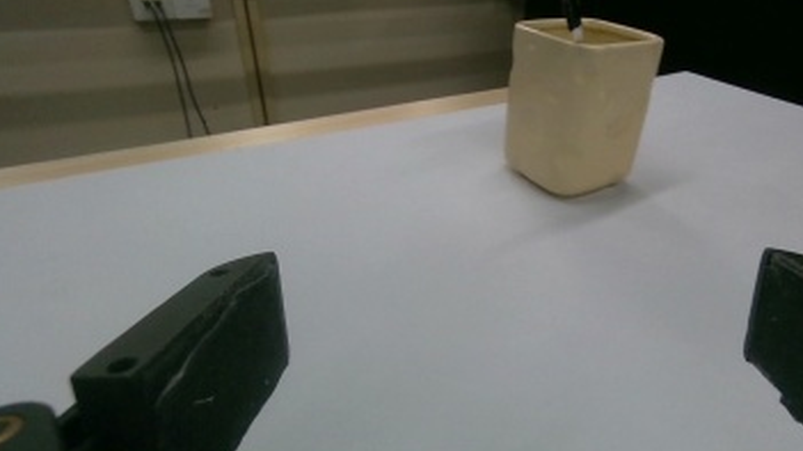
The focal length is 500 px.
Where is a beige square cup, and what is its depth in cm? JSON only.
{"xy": [579, 90], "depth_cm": 31.3}
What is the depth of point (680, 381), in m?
0.225
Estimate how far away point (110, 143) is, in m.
1.247
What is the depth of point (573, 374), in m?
0.225
